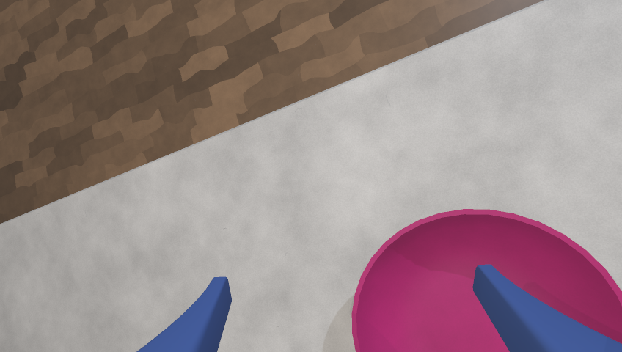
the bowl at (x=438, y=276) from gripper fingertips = 10.6 cm.
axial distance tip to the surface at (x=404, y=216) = 9.0 cm.
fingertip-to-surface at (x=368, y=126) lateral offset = 2.4 cm to the right.
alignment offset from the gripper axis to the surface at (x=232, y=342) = 8.2 cm to the left / 13.4 cm down.
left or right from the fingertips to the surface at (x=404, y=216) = Right.
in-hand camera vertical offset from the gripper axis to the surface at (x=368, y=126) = 3.7 cm up.
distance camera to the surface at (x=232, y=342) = 26.8 cm.
